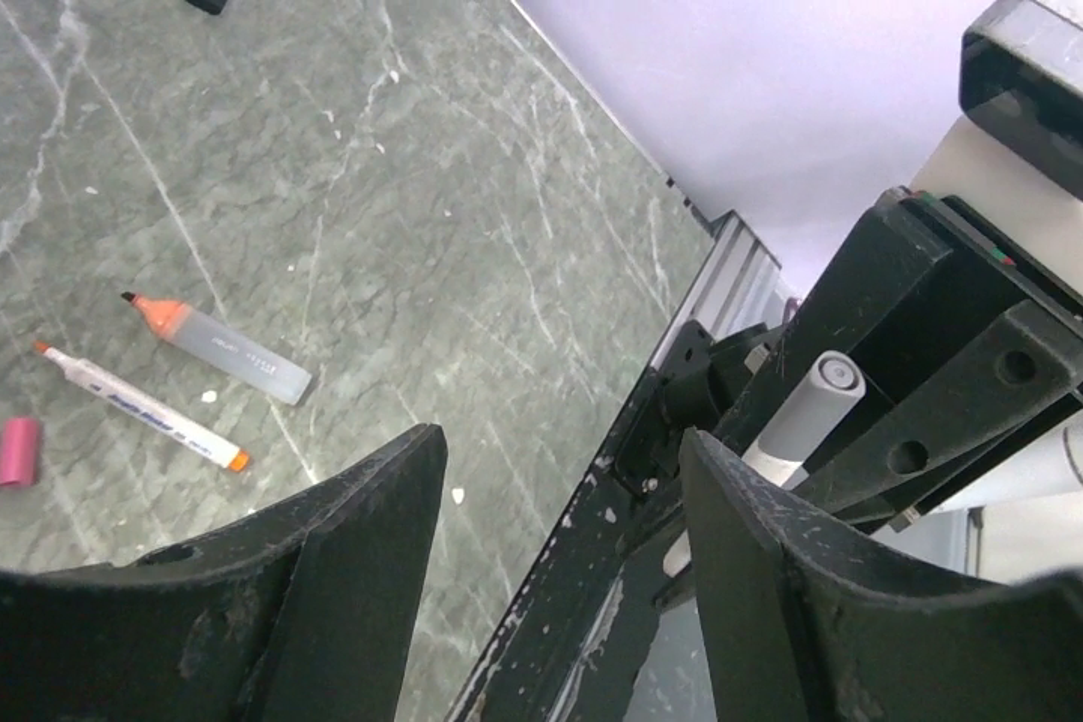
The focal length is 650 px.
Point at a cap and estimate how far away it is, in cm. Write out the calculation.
Pixel: (20, 436)
Edge pixels: (15, 484), (21, 417)
Apparent size = sqrt((21 - 15)^2 + (484 - 417)^2) = 67 px
Actual size ≈ 3.1 cm
Depth = focal length * actual size / apparent size = 650 * 3.1 / 67 = 30.1 cm
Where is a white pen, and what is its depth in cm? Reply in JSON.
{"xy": [86, 375], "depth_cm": 31.9}
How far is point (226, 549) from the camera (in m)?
0.079
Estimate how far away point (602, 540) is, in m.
0.491
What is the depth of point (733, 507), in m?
0.102
